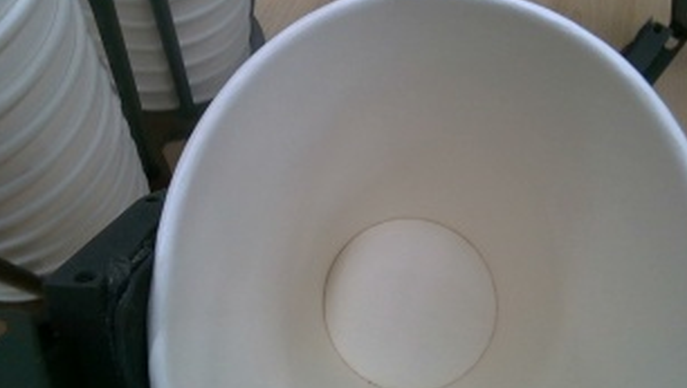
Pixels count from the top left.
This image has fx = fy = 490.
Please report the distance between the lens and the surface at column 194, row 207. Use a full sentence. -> Measured from the camera, the surface at column 194, row 207 is 73 mm away.
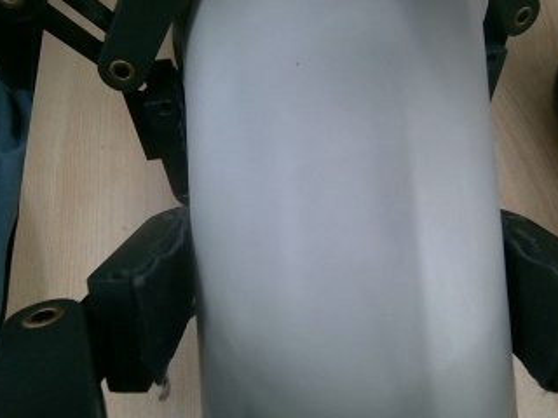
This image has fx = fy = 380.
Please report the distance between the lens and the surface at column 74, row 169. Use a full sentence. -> Measured from the camera, the surface at column 74, row 169 is 218 mm away.
